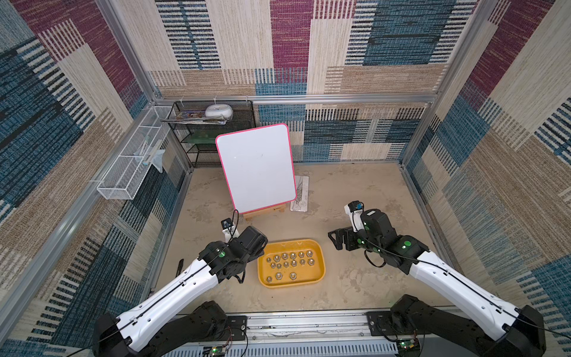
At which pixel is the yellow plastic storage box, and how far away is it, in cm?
(293, 262), 87.8 cm
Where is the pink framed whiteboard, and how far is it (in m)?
(260, 166), 0.893 m
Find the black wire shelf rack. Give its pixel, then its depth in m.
(197, 124), 0.814 m
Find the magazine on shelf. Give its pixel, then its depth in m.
(185, 117), 0.925 m
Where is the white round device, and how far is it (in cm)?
(222, 111), 90.1 cm
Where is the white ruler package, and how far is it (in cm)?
(300, 203), 105.5 cm
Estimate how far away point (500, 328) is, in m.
0.404
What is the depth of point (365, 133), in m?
1.135
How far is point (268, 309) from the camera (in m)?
0.790
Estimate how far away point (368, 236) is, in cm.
61.9
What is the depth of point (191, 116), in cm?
93.4
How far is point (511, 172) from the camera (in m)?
0.669
